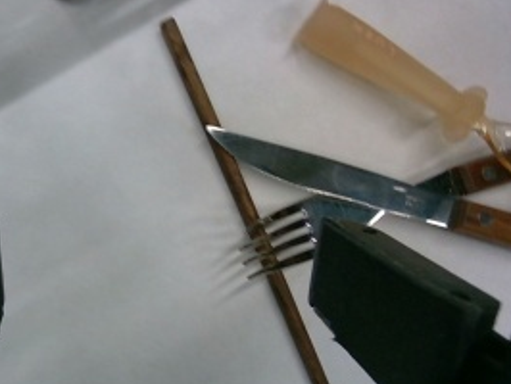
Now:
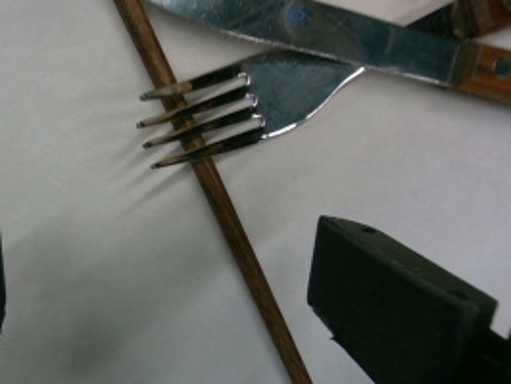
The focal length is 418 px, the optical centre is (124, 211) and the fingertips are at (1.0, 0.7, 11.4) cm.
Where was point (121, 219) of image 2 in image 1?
[213, 309]
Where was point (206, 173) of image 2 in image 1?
[277, 280]
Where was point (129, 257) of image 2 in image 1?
[218, 337]
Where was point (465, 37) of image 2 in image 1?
[457, 195]
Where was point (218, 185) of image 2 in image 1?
[285, 288]
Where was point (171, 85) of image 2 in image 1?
[256, 219]
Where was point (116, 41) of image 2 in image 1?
[216, 184]
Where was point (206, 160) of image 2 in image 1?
[277, 270]
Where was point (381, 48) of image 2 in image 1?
[396, 199]
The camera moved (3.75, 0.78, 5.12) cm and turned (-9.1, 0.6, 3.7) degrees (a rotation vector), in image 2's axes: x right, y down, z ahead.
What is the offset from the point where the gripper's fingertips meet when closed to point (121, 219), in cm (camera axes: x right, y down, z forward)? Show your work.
Match in image 1: (213, 309)
Lens distortion: small
Corrected for the turn = (213, 309) rotated by (9.1, -0.6, -3.7) degrees = (210, 235)
Shift in x = 210 - 121 = 89 px
Pixels from centre = 210 - 124 = 86 px
Depth = (focal length * move right - pixels from centre * move ahead) / shift = (418 * 3.75 - 86 * 5.12) / 89 = (1567.5 - 440.32) / 89 = 1127.18 / 89 = 12.7 cm
Right of the camera = (x - centre x) * depth / focal length = (121 - 124) * 12.7 / 418 = -0.1 cm
Down from the camera = (y - centre y) * depth / focal length = (219 - 211) * 12.7 / 418 = 0.2 cm
Offset = (right, down, depth) - fingertips = (-0.1, 0.2, 12.7) - (1.0, 0.7, 11.4) = (-1.1, -0.5, 1.3) cm
Between the fingers? maybe
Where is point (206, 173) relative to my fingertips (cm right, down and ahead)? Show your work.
Match in image 1: (277, 280)
Lens distortion: small
Corrected for the turn = (277, 280) rotated by (9.1, -0.6, -3.7) degrees = (272, 203)
Shift in x = 272 - 206 = 66 px
Pixels from centre = 272 - 124 = 148 px
Depth = (focal length * move right - pixels from centre * move ahead) / shift = (418 * 3.75 - 148 * 5.12) / 66 = (1567.5 - 757.76) / 66 = 809.74 / 66 = 12.3 cm
Right of the camera = (x - centre x) * depth / focal length = (206 - 124) * 12.3 / 418 = 2.4 cm
Down from the camera = (y - centre y) * depth / focal length = (173 - 211) * 12.3 / 418 = -1.1 cm
Offset = (right, down, depth) - fingertips = (2.4, -1.1, 12.3) - (1.0, 0.7, 11.4) = (1.4, -1.8, 0.9) cm
Between the fingers? maybe
